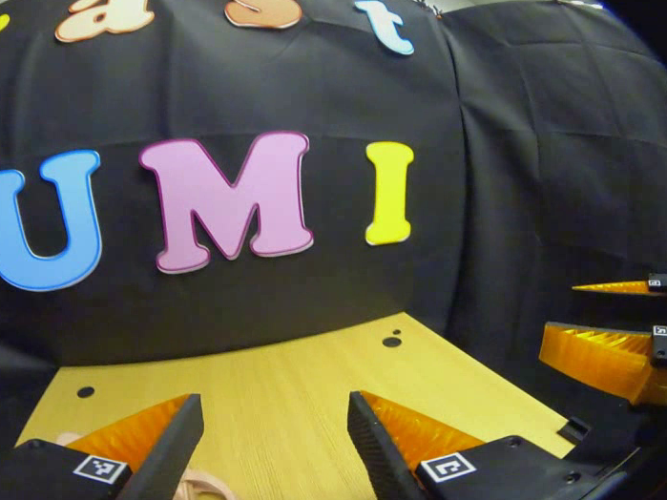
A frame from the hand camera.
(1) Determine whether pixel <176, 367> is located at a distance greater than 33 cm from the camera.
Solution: yes
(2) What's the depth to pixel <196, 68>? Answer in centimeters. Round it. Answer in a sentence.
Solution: The depth of pixel <196, 68> is 54 cm.
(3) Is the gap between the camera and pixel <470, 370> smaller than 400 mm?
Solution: no
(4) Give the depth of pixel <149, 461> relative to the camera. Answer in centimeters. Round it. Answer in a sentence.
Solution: The distance from the camera to pixel <149, 461> is 6 cm.
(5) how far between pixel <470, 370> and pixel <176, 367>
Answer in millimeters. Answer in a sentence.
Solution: Going straight from pixel <470, 370> to pixel <176, 367> covers 716 mm.
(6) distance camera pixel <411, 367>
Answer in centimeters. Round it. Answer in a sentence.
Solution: The estimated depth of pixel <411, 367> from the camera is 66 cm.
